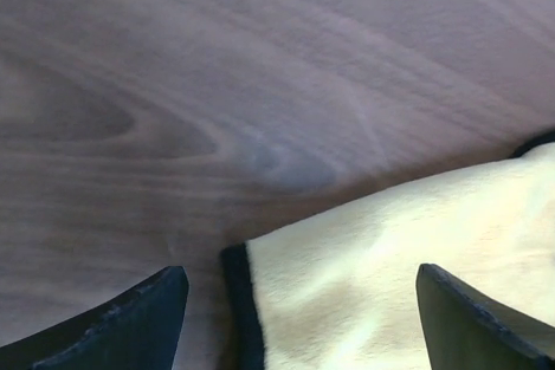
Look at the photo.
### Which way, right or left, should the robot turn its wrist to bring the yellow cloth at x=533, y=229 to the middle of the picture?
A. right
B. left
A

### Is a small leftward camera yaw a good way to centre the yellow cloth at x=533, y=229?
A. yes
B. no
B

